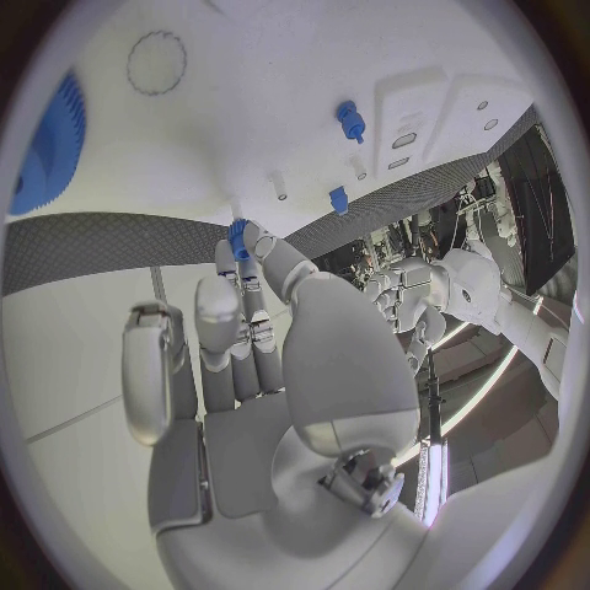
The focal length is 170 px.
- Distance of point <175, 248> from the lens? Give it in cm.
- About 17.2 centimetres from the camera.
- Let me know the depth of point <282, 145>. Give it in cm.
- 9.8 centimetres from the camera.
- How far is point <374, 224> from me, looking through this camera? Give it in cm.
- The camera is 45.6 centimetres from point <374, 224>.
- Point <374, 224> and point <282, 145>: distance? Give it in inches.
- roughly 18.0 inches
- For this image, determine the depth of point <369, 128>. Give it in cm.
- Somewhere near 9.5 centimetres.
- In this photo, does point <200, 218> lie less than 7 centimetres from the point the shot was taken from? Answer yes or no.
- No.
